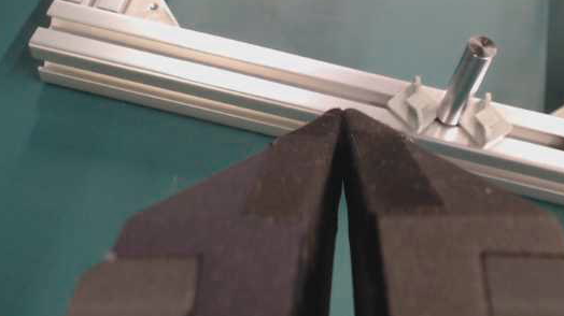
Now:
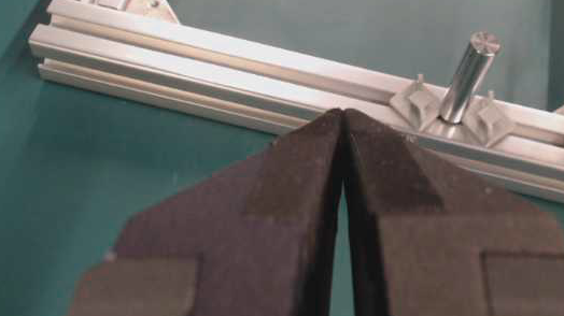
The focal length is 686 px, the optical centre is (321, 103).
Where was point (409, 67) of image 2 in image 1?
[407, 68]
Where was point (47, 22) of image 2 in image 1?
[47, 24]
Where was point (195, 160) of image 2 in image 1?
[194, 162]
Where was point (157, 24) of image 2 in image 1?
[156, 26]
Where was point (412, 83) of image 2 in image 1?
[410, 85]
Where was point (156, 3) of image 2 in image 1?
[155, 6]
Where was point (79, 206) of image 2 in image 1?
[79, 208]
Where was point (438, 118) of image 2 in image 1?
[436, 120]
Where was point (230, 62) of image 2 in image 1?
[230, 65]
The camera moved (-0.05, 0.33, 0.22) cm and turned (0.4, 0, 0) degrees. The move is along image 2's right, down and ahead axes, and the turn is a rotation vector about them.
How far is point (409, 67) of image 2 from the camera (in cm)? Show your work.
Same point in image 1: (407, 68)
Lens distortion: small
With the camera's turn undone = (407, 68) rotated by (-0.4, 0, 0) degrees = (407, 73)
Shift in y = 73 − 67 = 6 px, too small to triangulate
Depth by eye ≈ 36.7 cm
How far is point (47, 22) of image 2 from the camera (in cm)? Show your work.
Same point in image 1: (47, 24)
Lens distortion: small
With the camera's turn undone = (47, 24) rotated by (-0.4, 0, 0) degrees = (47, 29)
Shift in y = 29 − 22 = 7 px, too small to triangulate
Depth by eye ≈ 35.6 cm
